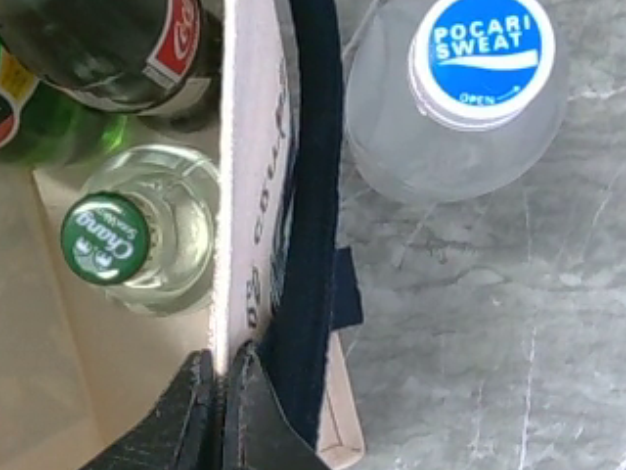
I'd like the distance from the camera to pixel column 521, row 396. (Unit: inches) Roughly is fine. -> I'd estimate 15 inches.
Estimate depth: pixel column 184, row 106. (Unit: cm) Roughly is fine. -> Around 31 centimeters.
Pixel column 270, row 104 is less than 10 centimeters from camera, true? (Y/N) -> N
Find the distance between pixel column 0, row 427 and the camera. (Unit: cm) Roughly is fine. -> 32 centimeters.
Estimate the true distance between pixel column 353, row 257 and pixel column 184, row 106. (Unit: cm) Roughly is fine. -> Estimated: 12 centimeters.
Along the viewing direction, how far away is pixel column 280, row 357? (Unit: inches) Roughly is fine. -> It's about 6 inches away.
